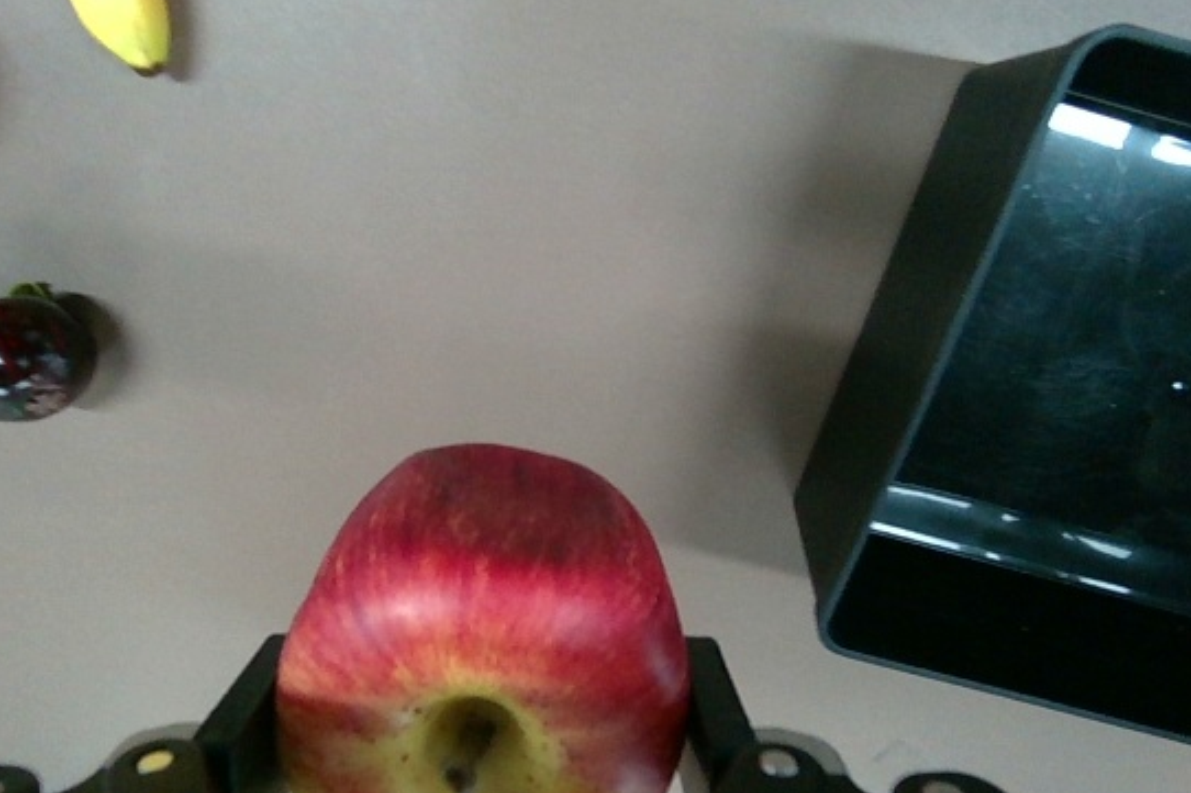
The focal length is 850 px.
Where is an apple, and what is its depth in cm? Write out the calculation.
Location: (484, 664)
Edges: (280, 669), (686, 669)
Apparent size = 686 - 280 = 406 px
Physical size: about 6.3 cm
Depth = focal length * physical size / apparent size = 850 * 6.3 / 406 = 13.2 cm
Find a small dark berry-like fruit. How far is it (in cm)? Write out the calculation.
Location: (20, 359)
Edges: (1, 300), (43, 415)
Apparent size = sqrt((43 - 1)^2 + (415 - 300)^2) = 122 px
Physical size: about 5.6 cm
Depth = focal length * physical size / apparent size = 850 * 5.6 / 122 = 39.0 cm
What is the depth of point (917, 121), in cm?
36.4
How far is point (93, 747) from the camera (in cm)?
52.0
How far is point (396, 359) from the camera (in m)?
0.419
